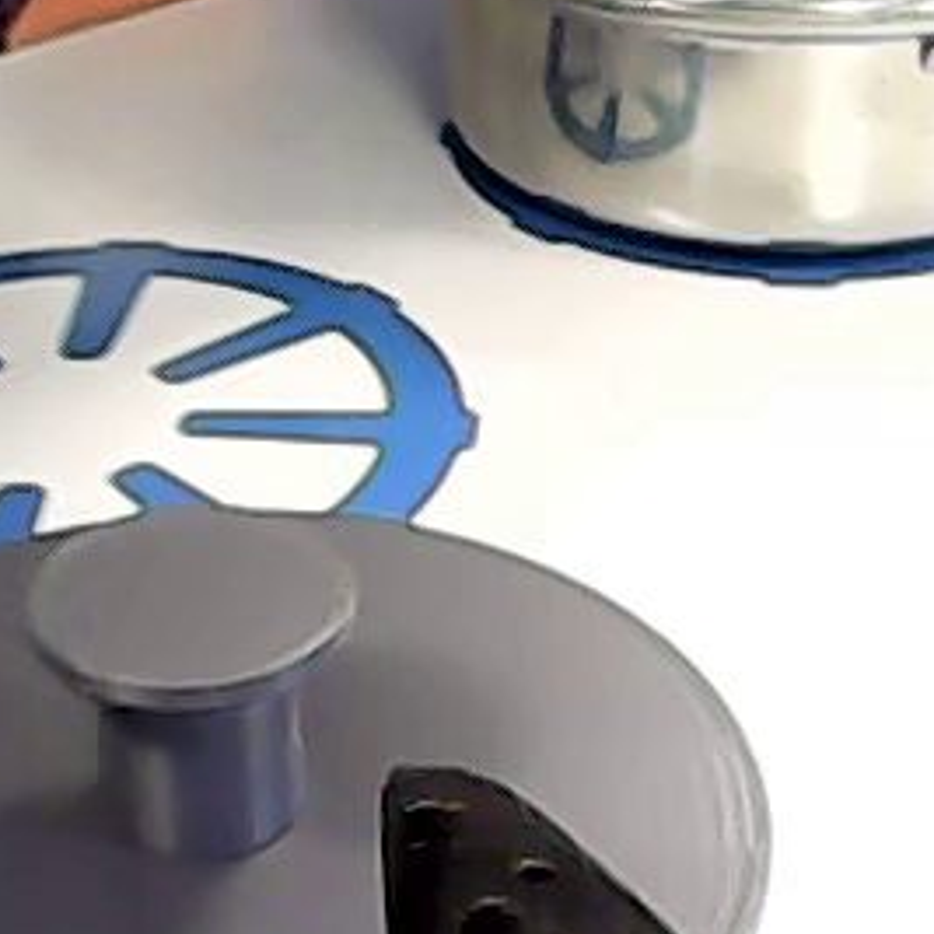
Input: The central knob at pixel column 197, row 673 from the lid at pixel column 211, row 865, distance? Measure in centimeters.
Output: 2.0 centimeters.
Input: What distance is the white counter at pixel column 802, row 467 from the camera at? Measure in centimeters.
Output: 25.3 centimeters.
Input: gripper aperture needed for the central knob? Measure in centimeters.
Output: 2.3 centimeters.
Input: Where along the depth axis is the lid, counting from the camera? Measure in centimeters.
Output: 19.0 centimeters.
